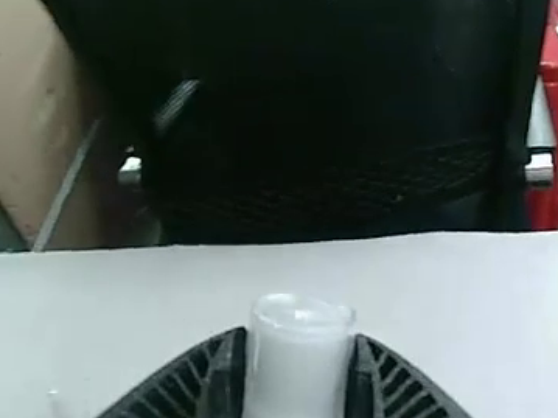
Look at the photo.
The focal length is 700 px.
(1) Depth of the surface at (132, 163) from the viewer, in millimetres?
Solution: 819 mm.
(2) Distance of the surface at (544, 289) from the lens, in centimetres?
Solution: 49.0 cm.
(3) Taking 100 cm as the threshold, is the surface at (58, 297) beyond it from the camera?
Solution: No.
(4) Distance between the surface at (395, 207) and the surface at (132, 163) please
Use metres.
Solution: 0.304 m.
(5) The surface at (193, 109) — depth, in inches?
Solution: 29.2 in.
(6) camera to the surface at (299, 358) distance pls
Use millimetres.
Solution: 126 mm.
